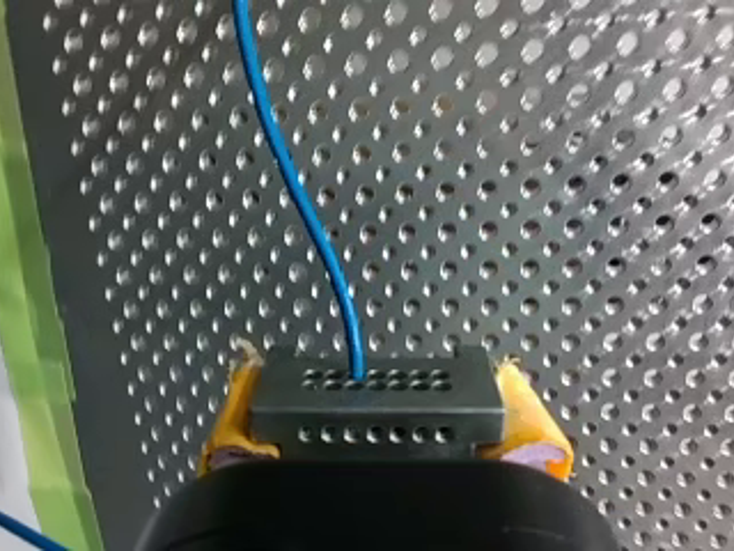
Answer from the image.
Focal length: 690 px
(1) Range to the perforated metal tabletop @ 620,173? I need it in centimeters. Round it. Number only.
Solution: 32
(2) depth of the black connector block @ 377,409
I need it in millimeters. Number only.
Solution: 107
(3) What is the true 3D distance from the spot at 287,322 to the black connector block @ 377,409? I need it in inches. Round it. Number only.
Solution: 11
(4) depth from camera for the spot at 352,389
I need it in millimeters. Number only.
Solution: 114
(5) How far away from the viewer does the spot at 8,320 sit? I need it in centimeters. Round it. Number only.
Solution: 41
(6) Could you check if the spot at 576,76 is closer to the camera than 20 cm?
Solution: no
